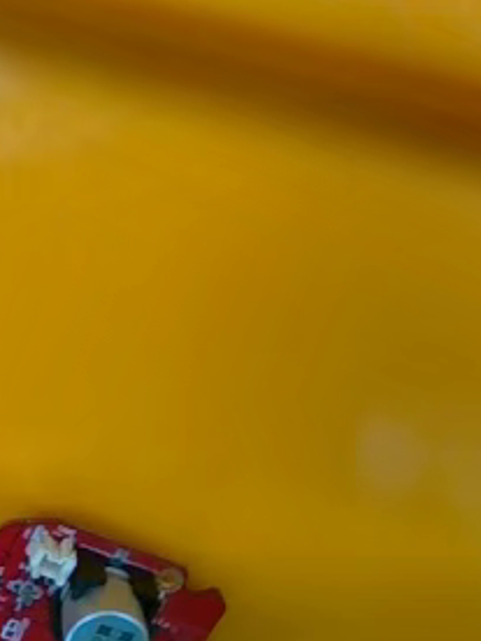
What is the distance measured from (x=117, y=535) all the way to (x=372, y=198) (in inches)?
3.34

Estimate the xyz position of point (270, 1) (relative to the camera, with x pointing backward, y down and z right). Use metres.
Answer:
(-0.160, -0.054, 0.005)

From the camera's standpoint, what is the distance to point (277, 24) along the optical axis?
16.1 centimetres

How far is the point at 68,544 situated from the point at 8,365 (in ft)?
0.122

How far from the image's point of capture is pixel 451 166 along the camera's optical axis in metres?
0.171

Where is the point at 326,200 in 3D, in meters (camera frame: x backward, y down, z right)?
(-0.171, -0.022, 0.015)

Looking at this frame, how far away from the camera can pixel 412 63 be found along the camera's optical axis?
0.165 metres

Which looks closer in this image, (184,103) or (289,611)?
(184,103)

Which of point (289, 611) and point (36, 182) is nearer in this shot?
point (36, 182)

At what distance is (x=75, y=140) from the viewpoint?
163 millimetres

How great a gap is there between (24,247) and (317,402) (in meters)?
0.064

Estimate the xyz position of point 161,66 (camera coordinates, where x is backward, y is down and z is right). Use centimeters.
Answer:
(-16.1, -4.4, -1.4)

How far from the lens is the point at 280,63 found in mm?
163

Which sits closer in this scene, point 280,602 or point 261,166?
point 261,166

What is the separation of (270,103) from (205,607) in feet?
0.336

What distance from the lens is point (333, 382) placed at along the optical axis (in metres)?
0.181

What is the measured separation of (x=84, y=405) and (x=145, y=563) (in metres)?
0.035

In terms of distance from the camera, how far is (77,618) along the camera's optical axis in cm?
16.5

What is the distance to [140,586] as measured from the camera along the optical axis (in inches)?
7.10

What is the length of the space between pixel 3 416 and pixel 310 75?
8.6cm

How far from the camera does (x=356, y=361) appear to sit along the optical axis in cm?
18.1
